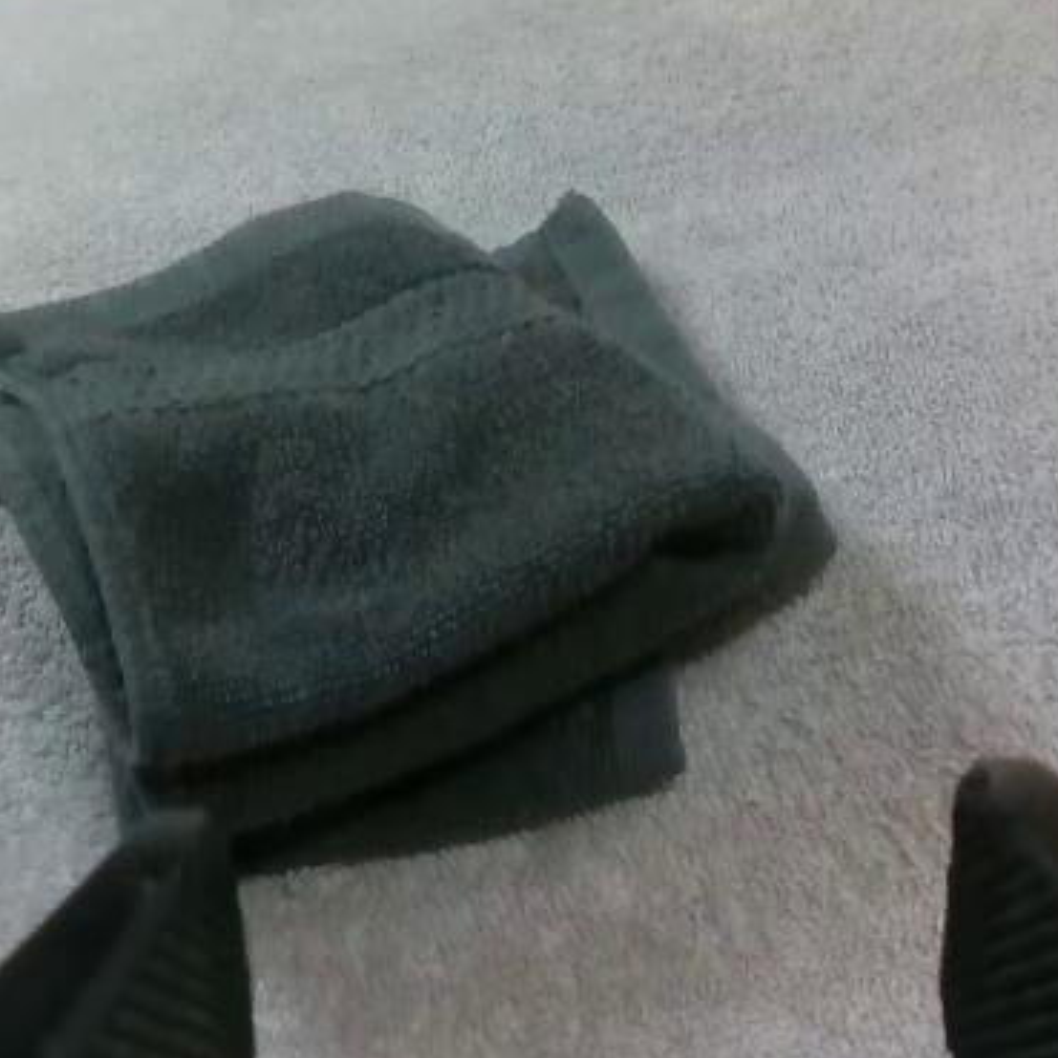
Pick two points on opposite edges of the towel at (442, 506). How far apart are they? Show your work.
True size ≈ 14.1 cm
Opposite edges: (71, 627), (734, 412)
Apparent size = sqrt((734 - 71)^2 + (627 - 412)^2) = 697 px
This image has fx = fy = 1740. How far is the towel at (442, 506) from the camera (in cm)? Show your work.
Depth = focal length * true size / apparent size = 1740 * 14.1 / 697 = 35.2 cm
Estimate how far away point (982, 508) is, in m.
0.380
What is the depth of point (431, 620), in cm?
33.6
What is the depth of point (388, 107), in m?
0.509
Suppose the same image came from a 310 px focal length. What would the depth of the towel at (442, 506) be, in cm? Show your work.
Depth = focal length * true size / apparent size = 310 * 14.1 / 697 = 6.3 cm
